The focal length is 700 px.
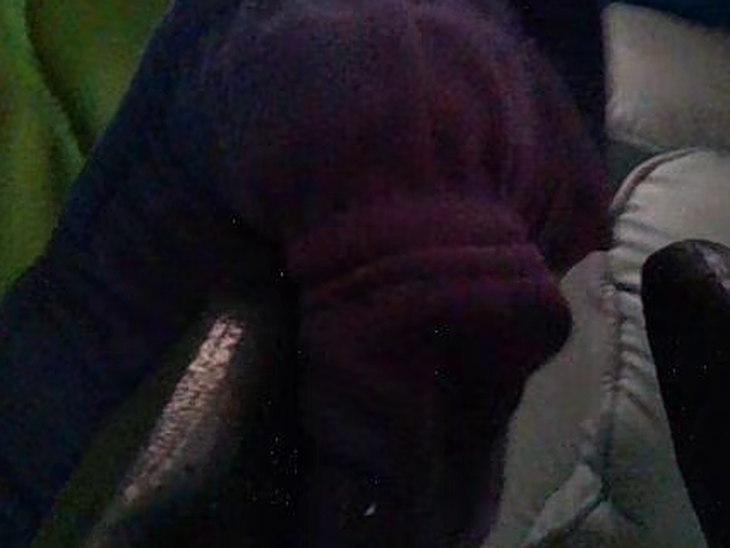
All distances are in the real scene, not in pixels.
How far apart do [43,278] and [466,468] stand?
0.227 ft

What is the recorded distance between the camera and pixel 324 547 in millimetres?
76

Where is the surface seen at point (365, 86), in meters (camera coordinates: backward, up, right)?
(-0.072, 0.020, 0.000)

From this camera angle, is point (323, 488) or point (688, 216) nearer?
point (323, 488)

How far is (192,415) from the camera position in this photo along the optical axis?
2.54 inches

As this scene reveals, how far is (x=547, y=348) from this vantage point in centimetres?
7.4

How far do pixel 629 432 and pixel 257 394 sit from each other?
290mm

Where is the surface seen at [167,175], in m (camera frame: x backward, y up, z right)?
(-0.088, 0.012, -0.024)

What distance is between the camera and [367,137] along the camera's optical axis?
0.235ft

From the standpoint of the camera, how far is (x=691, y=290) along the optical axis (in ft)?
0.272

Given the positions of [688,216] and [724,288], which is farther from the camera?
[688,216]

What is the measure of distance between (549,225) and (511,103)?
0.020m

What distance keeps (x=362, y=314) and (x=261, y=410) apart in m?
0.013

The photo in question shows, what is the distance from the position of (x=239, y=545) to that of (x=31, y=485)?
6.1 cm

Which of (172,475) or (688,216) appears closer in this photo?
(172,475)

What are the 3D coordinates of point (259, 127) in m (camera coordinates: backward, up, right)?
(-0.074, 0.016, -0.011)

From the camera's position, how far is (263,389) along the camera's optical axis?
0.227ft

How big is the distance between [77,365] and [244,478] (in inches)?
1.95

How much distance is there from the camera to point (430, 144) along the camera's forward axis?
0.238ft

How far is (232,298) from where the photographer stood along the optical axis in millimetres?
77

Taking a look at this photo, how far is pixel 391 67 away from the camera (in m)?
0.072
